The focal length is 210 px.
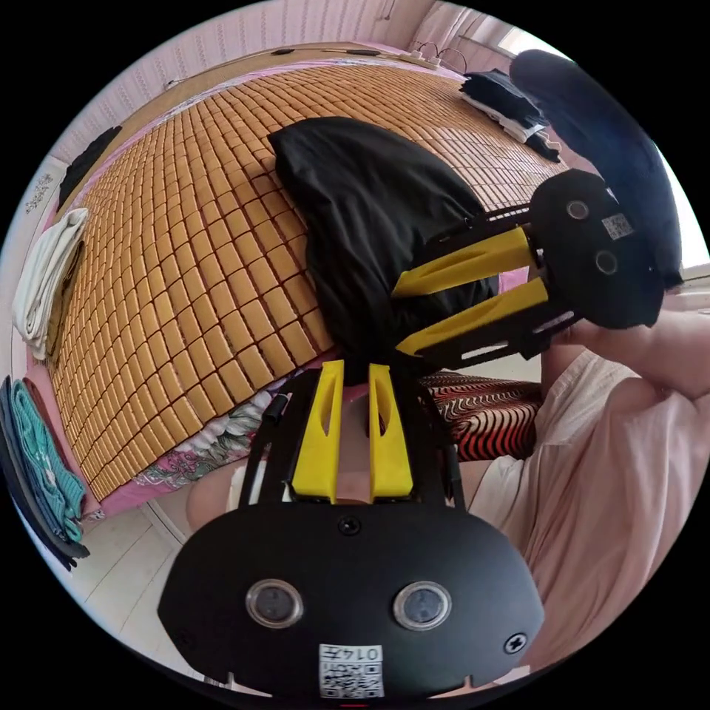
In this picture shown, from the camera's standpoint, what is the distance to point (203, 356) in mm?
182

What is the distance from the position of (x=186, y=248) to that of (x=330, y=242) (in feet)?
0.603

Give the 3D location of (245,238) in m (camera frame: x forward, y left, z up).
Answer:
(0.189, 0.125, 0.139)

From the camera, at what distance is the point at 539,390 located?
0.977 ft

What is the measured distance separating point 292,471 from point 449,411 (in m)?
0.290

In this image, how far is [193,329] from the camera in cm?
18.1

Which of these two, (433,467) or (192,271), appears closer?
(433,467)

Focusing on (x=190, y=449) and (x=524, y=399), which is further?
(x=524, y=399)

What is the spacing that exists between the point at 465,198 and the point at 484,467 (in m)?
0.358

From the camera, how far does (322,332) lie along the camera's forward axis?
20.0 centimetres

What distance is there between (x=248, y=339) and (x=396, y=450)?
0.587 ft

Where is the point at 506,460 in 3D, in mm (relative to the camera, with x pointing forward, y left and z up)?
(206, -189, -124)

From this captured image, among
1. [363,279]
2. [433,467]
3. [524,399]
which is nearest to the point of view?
[433,467]

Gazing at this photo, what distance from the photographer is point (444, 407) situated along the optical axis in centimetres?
31.5

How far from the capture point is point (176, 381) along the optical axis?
0.175 metres

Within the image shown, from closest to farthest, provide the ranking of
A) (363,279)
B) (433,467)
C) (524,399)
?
(433,467) → (363,279) → (524,399)

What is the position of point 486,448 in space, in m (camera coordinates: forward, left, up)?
(0.233, -0.174, -0.116)

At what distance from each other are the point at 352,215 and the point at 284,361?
16.5 cm

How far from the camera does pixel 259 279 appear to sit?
0.192 metres

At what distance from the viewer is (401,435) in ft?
0.254

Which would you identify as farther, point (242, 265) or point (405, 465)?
point (242, 265)

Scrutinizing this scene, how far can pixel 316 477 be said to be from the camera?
6.2 centimetres

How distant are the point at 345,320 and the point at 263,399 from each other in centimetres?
11.3
